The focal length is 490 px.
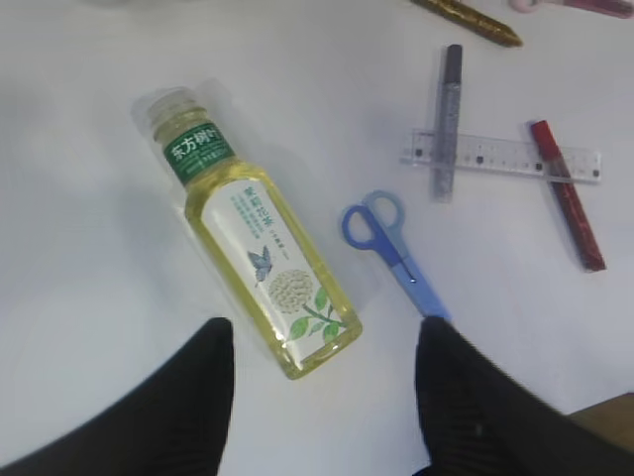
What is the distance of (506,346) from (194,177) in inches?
10.47

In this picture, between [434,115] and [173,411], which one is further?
[434,115]

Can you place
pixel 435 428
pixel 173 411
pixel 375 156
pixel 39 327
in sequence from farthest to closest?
pixel 375 156 > pixel 39 327 > pixel 435 428 > pixel 173 411

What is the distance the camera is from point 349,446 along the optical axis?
1.154 feet

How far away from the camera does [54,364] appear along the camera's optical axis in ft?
1.081

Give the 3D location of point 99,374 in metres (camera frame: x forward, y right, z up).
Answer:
(0.333, -0.148, -0.103)

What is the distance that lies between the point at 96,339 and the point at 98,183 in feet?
0.356

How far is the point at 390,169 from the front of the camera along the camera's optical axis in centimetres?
38.3

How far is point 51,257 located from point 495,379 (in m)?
0.330

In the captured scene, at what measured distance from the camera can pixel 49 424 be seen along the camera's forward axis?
0.324 meters

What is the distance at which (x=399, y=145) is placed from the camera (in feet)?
1.268

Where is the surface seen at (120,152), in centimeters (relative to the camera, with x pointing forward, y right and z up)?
(35.4, -14.3, 5.1)

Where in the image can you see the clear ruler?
[500, 156]

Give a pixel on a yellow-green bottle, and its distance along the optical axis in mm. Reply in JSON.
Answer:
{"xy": [256, 229], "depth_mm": 300}

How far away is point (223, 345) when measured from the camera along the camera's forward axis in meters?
0.104

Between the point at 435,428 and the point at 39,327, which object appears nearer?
the point at 435,428

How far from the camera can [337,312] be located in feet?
0.993

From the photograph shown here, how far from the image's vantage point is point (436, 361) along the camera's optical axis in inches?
4.02

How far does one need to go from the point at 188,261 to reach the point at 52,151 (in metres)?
0.123
